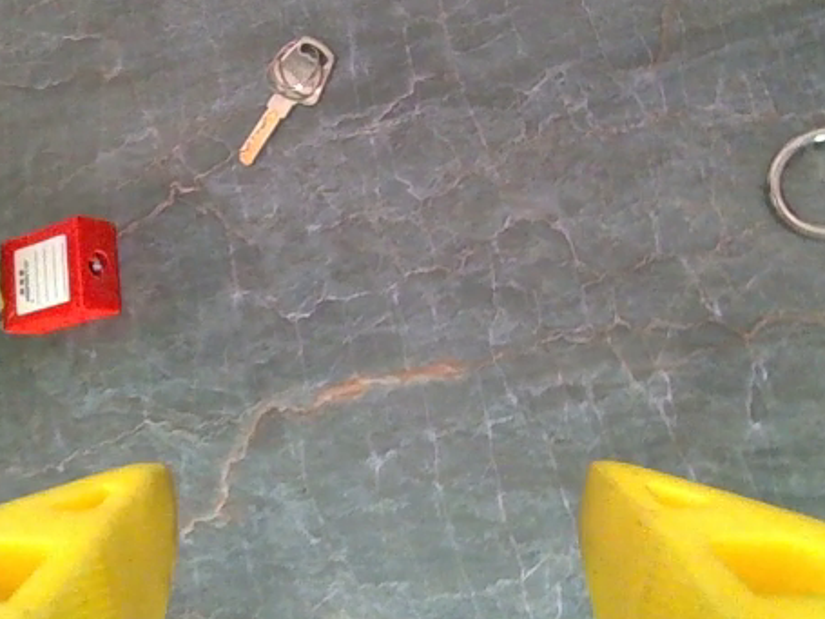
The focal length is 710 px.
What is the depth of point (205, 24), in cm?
28.7
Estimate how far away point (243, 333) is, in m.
0.257
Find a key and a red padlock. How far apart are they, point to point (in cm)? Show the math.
Key: at (301, 68), depth: about 26.0 cm
Red padlock: at (60, 271), depth: about 27.2 cm
Difference across the image: about 12.1 cm
Depth difference = 27.2 - 26.0 = 1.2 cm
Distance = sqrt(difference across the image^2 + depth difference^2) = sqrt(12.1^2 + 1.2^2) = 12.2 cm
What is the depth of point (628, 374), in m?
0.199
